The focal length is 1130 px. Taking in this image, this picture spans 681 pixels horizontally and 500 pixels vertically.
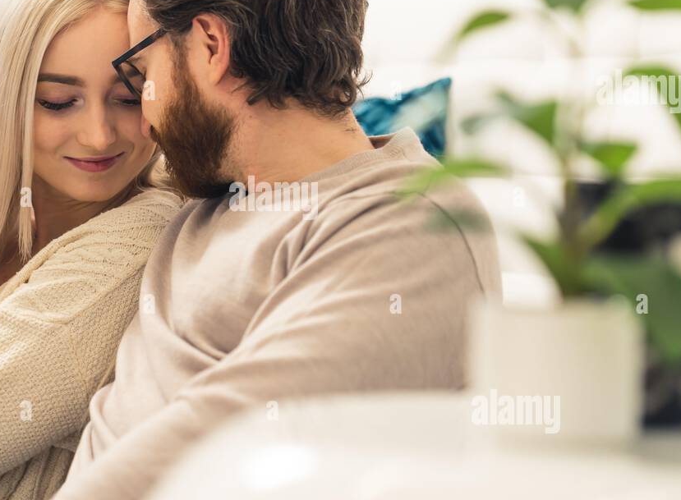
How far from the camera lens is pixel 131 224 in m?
1.33

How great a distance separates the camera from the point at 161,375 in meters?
1.12

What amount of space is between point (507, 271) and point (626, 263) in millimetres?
1385

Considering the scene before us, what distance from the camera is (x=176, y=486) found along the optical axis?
61cm

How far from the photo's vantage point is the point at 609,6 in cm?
196

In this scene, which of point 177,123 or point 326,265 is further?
point 177,123

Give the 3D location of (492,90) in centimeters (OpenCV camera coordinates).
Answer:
(8, -8, 60)

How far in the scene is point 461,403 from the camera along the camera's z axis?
0.69 m

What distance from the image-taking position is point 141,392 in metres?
1.12

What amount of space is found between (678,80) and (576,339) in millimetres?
142

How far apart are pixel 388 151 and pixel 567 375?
27.0 inches

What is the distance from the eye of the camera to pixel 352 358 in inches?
36.4

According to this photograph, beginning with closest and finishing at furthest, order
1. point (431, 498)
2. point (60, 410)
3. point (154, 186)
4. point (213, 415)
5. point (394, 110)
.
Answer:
point (431, 498)
point (213, 415)
point (60, 410)
point (154, 186)
point (394, 110)

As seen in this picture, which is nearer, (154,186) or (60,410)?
(60,410)

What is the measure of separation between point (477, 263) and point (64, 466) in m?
0.55

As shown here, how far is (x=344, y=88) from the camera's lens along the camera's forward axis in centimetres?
135

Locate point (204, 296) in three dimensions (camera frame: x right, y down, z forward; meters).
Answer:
(-0.14, 0.05, 1.15)

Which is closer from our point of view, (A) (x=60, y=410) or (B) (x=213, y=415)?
(B) (x=213, y=415)

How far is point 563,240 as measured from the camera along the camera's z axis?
1.93 feet

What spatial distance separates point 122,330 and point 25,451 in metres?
0.17

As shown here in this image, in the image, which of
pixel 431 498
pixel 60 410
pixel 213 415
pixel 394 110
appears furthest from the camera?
pixel 394 110

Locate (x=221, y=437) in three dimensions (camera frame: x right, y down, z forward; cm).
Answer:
(-7, 11, 65)

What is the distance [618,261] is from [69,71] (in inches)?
35.7
